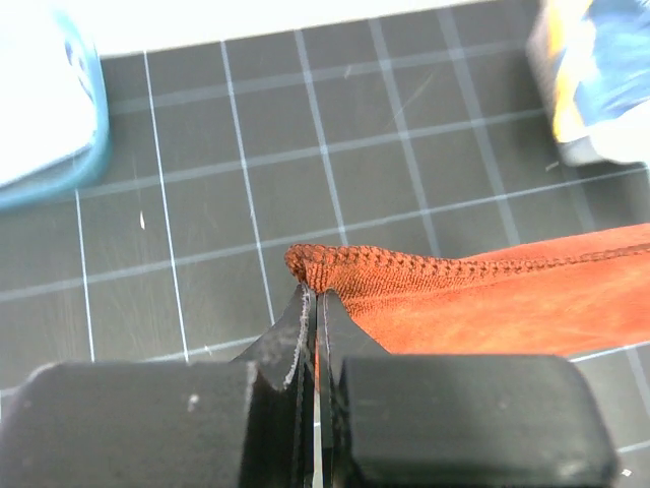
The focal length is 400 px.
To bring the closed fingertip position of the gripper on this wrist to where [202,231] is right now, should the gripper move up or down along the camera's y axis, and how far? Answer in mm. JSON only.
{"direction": "up", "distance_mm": 37}

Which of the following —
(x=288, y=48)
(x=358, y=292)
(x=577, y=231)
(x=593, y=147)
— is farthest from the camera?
(x=288, y=48)

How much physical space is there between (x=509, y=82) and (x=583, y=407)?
625mm

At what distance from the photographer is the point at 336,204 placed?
19.98 inches

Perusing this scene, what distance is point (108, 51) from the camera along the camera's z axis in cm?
53.3

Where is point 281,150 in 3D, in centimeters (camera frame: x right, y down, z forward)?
(-5.7, -12.3, 51.8)

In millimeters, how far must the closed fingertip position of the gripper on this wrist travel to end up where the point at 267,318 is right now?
338

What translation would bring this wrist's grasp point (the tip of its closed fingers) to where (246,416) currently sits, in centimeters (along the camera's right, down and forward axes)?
(-0.3, -0.4, -11.6)

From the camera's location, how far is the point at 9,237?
476mm

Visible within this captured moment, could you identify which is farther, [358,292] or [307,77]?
[307,77]

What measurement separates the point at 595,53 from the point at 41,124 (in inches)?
28.20

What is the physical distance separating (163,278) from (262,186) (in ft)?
0.54

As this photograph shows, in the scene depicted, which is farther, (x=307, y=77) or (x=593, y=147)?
(x=307, y=77)

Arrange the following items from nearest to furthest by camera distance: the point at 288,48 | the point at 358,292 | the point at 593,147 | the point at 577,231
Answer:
1. the point at 358,292
2. the point at 593,147
3. the point at 577,231
4. the point at 288,48

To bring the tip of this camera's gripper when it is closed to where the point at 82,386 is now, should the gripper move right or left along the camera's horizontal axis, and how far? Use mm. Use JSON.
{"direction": "left", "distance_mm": 17}

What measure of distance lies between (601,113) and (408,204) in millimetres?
230

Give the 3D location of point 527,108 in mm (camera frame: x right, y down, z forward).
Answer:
(281, -192, 550)

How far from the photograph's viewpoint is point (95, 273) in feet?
1.55

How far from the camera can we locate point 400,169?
522mm

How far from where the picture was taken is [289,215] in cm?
50.1

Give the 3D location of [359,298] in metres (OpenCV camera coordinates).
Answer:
(0.013, 0.021, 0.160)

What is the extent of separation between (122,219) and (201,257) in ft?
0.36

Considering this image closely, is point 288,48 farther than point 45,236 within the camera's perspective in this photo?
Yes

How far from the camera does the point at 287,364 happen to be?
0.08 metres

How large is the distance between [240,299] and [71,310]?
7.74 inches

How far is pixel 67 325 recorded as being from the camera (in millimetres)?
459

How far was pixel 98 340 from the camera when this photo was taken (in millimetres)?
458
